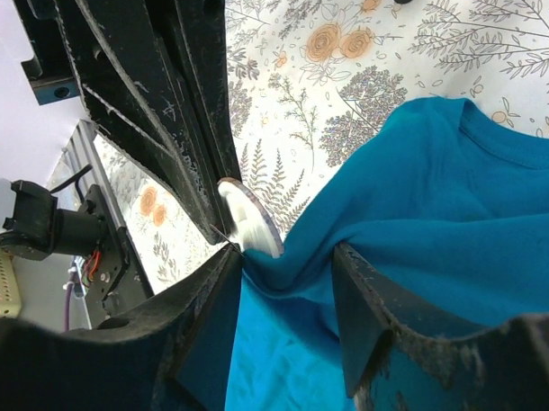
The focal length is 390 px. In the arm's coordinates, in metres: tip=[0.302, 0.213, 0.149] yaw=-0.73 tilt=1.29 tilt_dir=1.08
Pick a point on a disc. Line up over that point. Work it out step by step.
Disc: at (256, 233)
Where the gripper would land: (430, 281)
Gap right in the image: about 0.004 m
Gap up in the image: about 0.001 m
Image right, in the arm's axes = (cos(yaw), sin(yaw)) = (cos(-0.73), sin(-0.73)) = (0.745, -0.667)
Image up, in the arm's axes = (-sin(yaw), cos(yaw)) = (0.667, 0.745)
Move = gap right * image right + gap up * image up = 0.004 * (0.745, -0.667) + 0.001 * (0.667, 0.745) = (0.004, -0.002) m
New position = tip + move = (0.302, 0.213) + (0.004, -0.002) = (0.306, 0.211) m
Distance to move = sqrt(0.004^2 + (-0.002)^2) = 0.004 m
Lined up before moving (within 0.02 m)? 0.004 < 0.02, so yes
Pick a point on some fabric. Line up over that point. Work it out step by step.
Fabric: at (508, 236)
Where the gripper would land: (430, 281)
Gap right in the image: about 0.062 m
Gap up in the image: about 0.009 m
Image right, in the arm's axes = (cos(yaw), sin(yaw)) = (cos(-0.73), sin(-0.73)) = (0.745, -0.667)
Image up, in the arm's axes = (-sin(yaw), cos(yaw)) = (0.667, 0.745)
Move = gap right * image right + gap up * image up = 0.062 * (0.745, -0.667) + 0.009 * (0.667, 0.745) = (0.052, -0.035) m
New position = tip + move = (0.302, 0.213) + (0.052, -0.035) = (0.354, 0.178) m
Distance to move = sqrt(0.052^2 + (-0.035)^2) = 0.063 m
Lined up before moving (within 0.02 m)? 0.063 >= 0.02, so no
